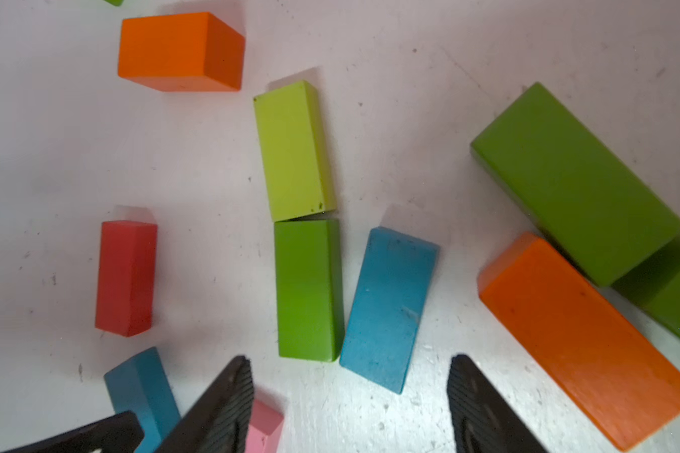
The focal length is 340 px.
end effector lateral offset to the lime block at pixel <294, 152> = 3 centimetres to the left
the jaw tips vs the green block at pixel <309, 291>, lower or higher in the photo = Lower
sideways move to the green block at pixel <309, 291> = 2 centimetres to the left
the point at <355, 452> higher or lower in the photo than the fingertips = Lower
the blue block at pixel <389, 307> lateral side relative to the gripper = Right
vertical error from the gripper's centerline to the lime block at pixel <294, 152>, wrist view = 3 centimetres up
